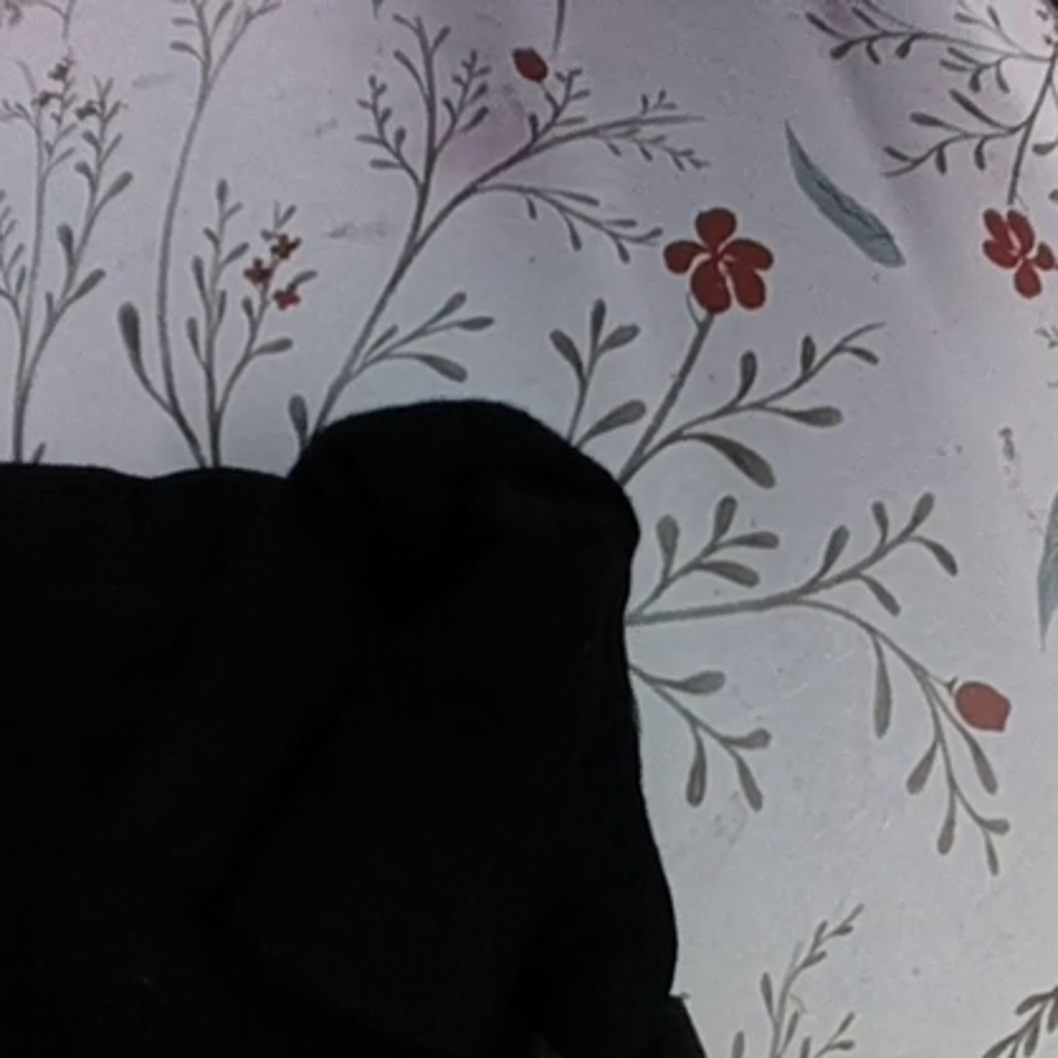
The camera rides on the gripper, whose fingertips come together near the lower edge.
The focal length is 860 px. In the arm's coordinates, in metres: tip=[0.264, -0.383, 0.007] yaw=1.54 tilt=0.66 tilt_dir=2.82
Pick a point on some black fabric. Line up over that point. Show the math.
Black fabric: at (224, 821)
Going straight down, the gripper lands at: (598, 1031)
Gap right in the picture ~ -0.040 m
Gap up in the picture ~ 0.027 m
Picture right, in the arm's axes = (cos(yaw), sin(yaw)) = (cos(1.54), sin(1.54)) = (0.031, 1.000)
Picture up, in the arm's axes = (-sin(yaw), cos(yaw)) = (-1.000, 0.031)
Move = gap right * picture right + gap up * picture up = -0.040 * (0.031, 1.000) + 0.027 * (-1.000, 0.031) = (-0.028, -0.039) m
Goal = tip + move = (0.264, -0.383) + (-0.028, -0.039) = (0.236, -0.422) m
Distance to move = sqrt((-0.028)**2 + (-0.039)**2) = 0.048 m
Lined up to begin with (within 0.02 m)? 0.048 >= 0.02, so no
